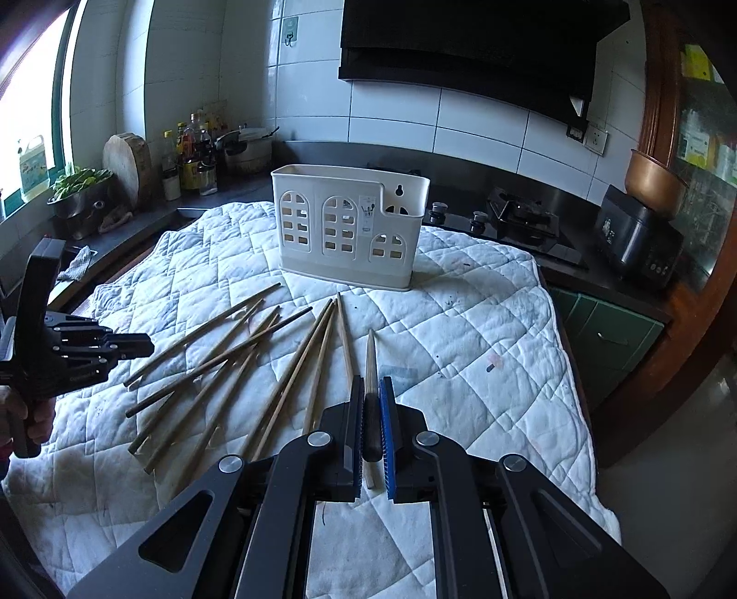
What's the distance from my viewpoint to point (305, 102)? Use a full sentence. In this image, the depth of point (305, 102) is roughly 0.881 m.
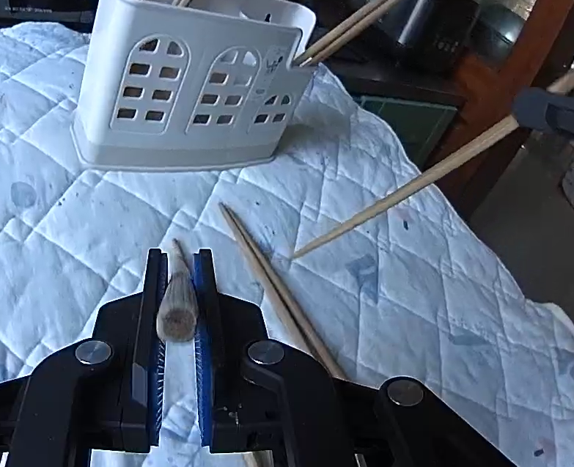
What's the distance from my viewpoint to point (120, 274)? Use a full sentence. In this image, the depth of point (120, 274) is roughly 0.276 m.
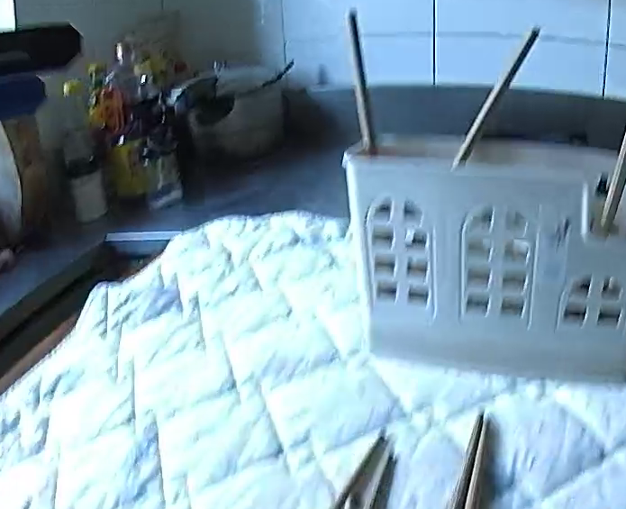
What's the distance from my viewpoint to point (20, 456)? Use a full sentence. In this image, the depth of point (20, 456) is roughly 0.355 m.
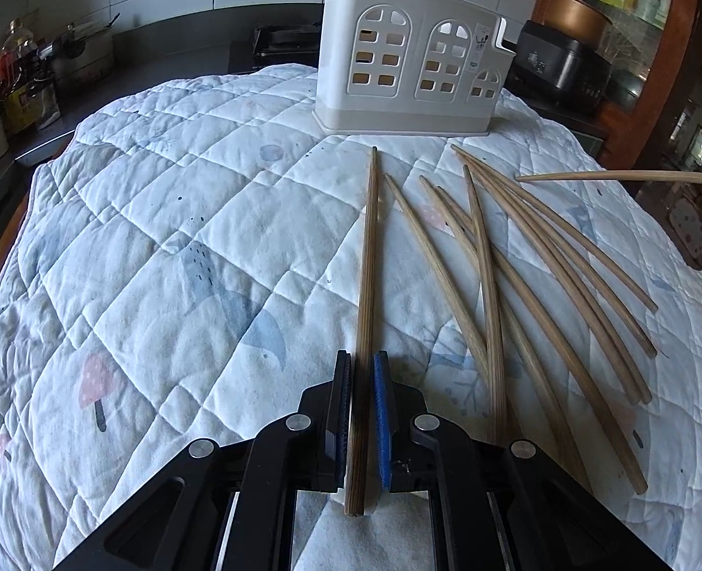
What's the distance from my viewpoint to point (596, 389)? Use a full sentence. In this image, the depth of point (596, 389) is roughly 0.123 m.
